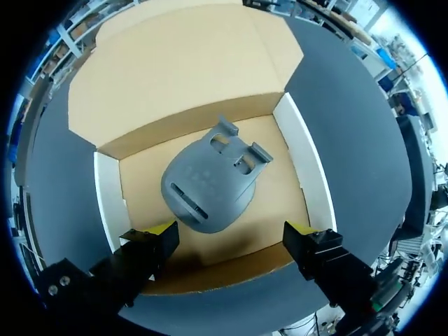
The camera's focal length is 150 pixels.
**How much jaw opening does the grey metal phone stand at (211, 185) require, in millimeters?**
Close to 88 millimeters.

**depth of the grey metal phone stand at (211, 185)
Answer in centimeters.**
Somewhere near 14.4 centimeters.

